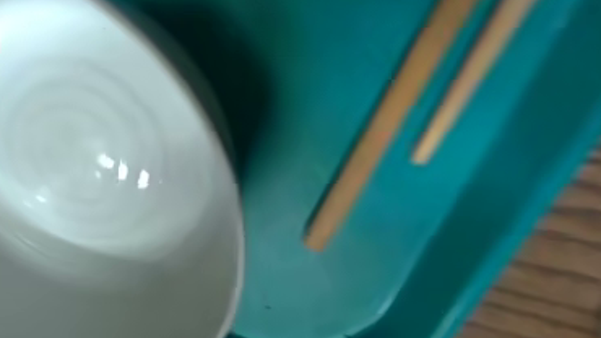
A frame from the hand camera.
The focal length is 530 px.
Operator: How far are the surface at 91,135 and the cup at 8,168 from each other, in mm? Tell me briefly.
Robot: Around 32 millimetres, point to point.
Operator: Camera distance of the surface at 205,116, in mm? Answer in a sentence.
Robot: I'd say 106 millimetres.
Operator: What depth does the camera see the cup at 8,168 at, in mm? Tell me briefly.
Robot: Roughly 158 millimetres.
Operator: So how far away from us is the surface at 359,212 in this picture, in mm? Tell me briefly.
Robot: Somewhere near 158 millimetres.
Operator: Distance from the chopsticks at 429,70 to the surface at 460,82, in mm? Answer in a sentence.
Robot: It's about 8 millimetres.
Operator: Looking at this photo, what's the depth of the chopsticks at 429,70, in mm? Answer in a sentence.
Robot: Its depth is about 141 millimetres.
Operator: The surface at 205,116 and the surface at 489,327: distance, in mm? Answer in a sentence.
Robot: I get 118 millimetres.
